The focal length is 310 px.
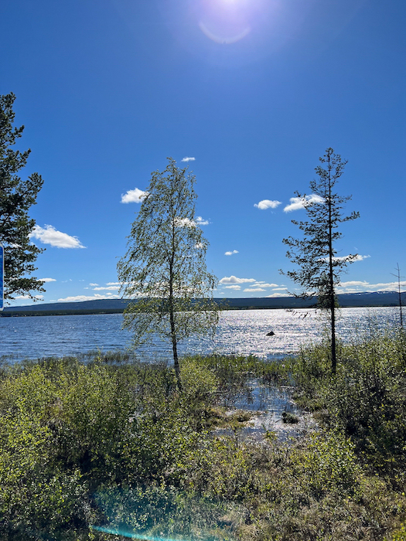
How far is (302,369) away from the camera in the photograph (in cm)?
2050

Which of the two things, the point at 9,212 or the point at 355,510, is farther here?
the point at 9,212

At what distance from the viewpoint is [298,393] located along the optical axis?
16.7 metres

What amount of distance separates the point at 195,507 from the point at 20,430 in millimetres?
4025

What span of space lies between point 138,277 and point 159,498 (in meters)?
9.55

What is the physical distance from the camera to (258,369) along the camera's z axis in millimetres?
23359

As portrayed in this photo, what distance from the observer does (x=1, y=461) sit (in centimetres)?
569

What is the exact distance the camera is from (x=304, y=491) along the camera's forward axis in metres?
6.63

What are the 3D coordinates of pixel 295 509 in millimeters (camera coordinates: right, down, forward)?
(1763, 4584, 6016)

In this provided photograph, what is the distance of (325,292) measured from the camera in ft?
58.6

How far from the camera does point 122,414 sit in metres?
7.52

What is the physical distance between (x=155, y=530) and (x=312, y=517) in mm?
2928

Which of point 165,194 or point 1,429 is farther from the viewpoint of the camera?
point 165,194

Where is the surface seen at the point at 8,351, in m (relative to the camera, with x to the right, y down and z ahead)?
(-27.53, 11.42, 44.38)

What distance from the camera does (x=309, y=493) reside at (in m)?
6.61

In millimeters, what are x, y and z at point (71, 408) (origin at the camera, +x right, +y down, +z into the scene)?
(-3355, 3523, 8016)

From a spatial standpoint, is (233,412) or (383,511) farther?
(233,412)

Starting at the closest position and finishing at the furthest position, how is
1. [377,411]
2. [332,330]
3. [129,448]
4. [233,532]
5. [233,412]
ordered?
1. [233,532]
2. [129,448]
3. [377,411]
4. [233,412]
5. [332,330]

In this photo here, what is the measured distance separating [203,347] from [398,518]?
4656 cm

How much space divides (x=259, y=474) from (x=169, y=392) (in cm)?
774

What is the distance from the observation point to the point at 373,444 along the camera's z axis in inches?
318

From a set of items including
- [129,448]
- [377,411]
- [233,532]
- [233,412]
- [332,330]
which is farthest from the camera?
[332,330]

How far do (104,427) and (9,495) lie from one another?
2121mm
